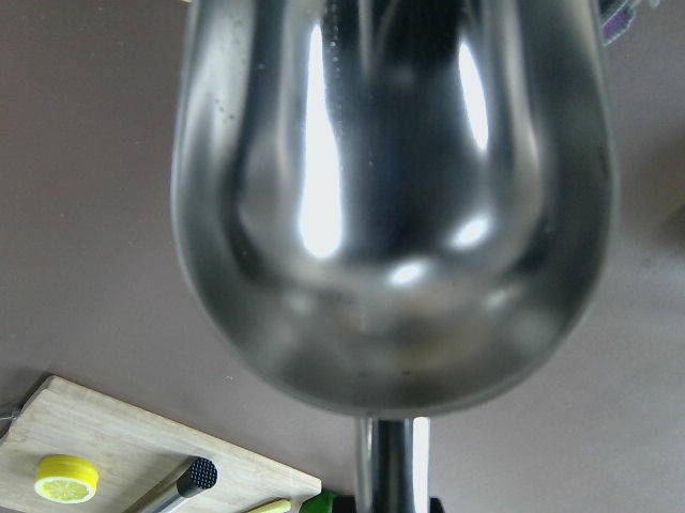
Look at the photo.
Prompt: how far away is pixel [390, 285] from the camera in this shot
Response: roughly 4.8in

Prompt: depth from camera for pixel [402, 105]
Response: roughly 5.1in

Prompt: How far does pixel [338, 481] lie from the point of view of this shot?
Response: roughly 23.9in

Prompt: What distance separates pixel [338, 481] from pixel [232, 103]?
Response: roughly 22.4in

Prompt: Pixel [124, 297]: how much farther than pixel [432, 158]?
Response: roughly 10.7in

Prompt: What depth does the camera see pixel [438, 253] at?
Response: roughly 4.9in

